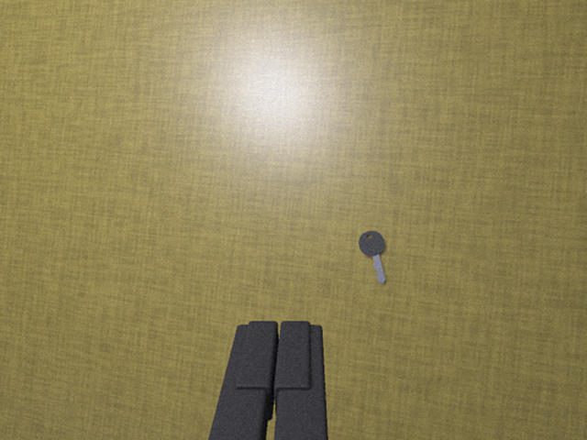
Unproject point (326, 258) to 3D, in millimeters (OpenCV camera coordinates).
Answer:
(28, 32, 342)

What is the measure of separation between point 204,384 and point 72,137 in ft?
0.902

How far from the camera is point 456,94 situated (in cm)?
32.4

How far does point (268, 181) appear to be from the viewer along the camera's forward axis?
359 mm

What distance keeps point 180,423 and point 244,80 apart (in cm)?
31.4

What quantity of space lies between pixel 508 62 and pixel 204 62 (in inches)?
10.13

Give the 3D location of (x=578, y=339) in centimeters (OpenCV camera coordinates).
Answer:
(20.3, 8.5, 29.3)

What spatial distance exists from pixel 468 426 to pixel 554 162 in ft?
0.679

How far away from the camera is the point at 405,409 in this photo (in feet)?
1.049

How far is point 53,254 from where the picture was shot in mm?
412

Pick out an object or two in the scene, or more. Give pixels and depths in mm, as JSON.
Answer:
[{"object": "key", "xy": [373, 250], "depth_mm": 330}]

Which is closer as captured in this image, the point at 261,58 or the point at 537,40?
the point at 537,40

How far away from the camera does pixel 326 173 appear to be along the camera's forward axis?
34.7 cm

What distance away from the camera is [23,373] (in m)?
0.413

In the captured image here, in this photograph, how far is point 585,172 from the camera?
0.298 meters

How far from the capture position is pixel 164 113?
0.389 metres

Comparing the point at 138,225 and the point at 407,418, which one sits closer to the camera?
the point at 407,418

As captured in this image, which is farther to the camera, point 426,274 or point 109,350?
point 109,350
